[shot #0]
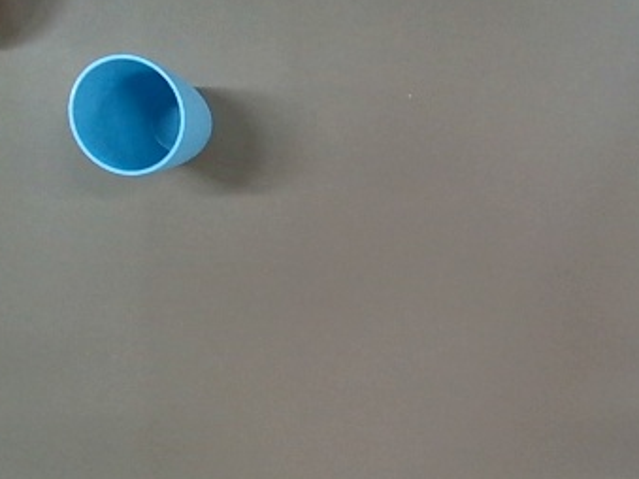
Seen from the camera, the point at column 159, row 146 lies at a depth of 62 centimetres.
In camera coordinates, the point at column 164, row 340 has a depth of 65 centimetres.
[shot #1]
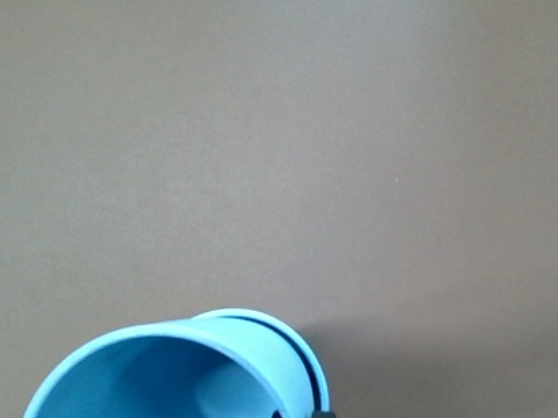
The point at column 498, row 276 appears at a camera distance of 30 centimetres.
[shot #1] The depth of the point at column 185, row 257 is 32 centimetres.
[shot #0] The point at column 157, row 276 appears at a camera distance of 64 centimetres.
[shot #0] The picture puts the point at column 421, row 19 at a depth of 58 centimetres.
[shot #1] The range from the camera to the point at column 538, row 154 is 30 centimetres.
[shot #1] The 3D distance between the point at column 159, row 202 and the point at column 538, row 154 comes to 23 centimetres.
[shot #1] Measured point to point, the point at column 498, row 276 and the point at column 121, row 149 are 24 centimetres apart.
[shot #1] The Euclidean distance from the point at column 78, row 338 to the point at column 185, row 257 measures 8 centimetres.
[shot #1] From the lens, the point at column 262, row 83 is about 33 centimetres away.
